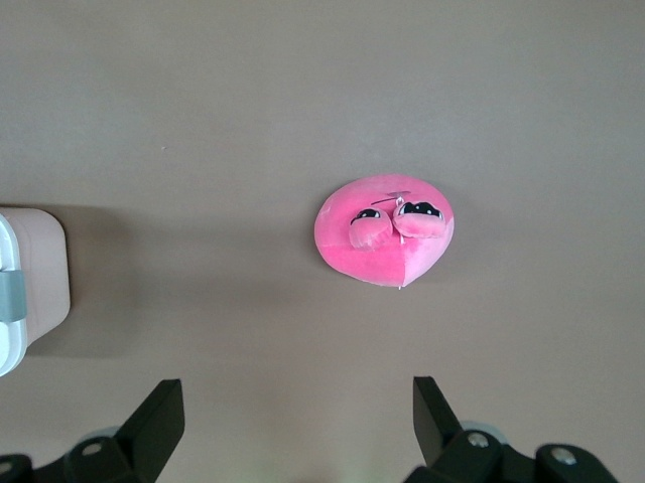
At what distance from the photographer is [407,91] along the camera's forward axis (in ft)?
1.897

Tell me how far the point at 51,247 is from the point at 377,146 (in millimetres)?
512

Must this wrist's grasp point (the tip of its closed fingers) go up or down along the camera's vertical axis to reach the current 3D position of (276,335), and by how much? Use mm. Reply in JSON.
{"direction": "down", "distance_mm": 95}

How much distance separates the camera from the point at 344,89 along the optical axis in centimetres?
58.0

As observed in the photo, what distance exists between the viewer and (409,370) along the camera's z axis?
0.654 meters

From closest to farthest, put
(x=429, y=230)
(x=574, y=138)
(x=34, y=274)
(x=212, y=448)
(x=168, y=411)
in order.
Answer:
(x=168, y=411) → (x=429, y=230) → (x=34, y=274) → (x=574, y=138) → (x=212, y=448)

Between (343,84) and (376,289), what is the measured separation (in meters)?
0.321

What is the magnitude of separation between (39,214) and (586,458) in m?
0.705

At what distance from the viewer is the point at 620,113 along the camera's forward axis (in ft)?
1.889

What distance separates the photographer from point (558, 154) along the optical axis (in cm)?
58.8

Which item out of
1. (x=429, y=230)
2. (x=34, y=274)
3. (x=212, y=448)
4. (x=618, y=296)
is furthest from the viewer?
(x=212, y=448)

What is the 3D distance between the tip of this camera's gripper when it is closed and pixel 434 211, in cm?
32.6

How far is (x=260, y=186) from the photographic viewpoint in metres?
0.608

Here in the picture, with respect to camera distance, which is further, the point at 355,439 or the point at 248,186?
the point at 355,439

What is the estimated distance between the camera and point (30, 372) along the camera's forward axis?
672 millimetres

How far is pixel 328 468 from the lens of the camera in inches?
27.16

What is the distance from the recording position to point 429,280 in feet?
2.055

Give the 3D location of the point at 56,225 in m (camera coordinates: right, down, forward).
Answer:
(-0.418, -0.027, 0.603)

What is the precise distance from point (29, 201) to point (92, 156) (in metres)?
0.131

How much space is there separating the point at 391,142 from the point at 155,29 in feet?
1.273

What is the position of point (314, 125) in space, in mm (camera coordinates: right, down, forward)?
(-15, -179, 590)

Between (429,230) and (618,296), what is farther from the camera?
(618,296)

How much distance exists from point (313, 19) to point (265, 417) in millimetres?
645

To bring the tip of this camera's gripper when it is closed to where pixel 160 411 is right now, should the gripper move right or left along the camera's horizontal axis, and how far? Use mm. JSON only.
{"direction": "left", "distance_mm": 45}

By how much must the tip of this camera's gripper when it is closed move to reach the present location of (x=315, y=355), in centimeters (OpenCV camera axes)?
(-0.4, 12.9, 49.0)

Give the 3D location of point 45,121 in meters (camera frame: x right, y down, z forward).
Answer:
(-0.432, -0.189, 0.598)
